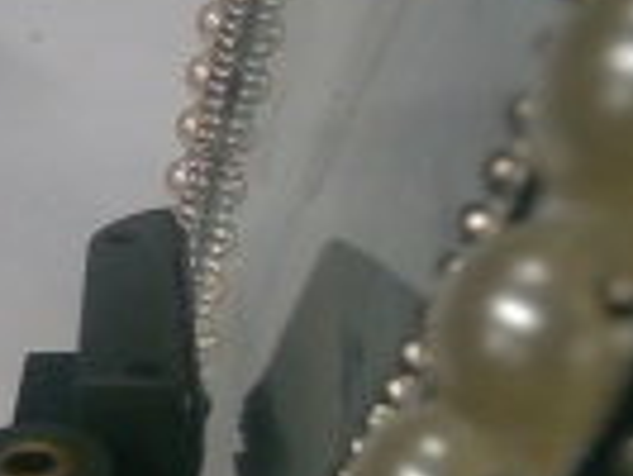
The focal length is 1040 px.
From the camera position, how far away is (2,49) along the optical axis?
23.0cm

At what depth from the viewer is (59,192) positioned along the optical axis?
0.659 feet

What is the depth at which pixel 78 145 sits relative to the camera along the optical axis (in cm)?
20.8

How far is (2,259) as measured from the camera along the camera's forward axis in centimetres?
19.2
